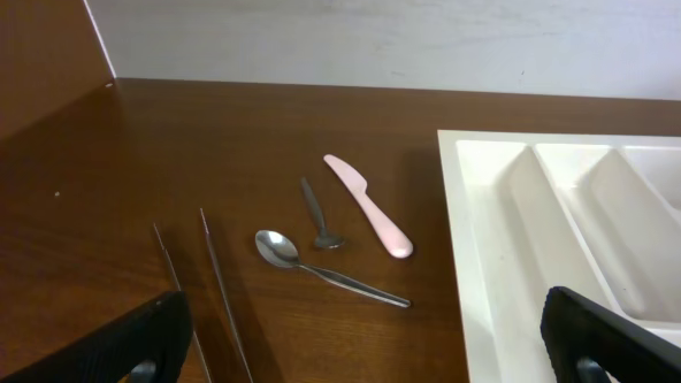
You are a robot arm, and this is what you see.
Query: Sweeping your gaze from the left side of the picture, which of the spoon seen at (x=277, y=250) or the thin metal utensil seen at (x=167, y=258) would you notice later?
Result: the spoon
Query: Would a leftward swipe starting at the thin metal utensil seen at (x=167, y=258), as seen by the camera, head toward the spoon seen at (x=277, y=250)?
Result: no
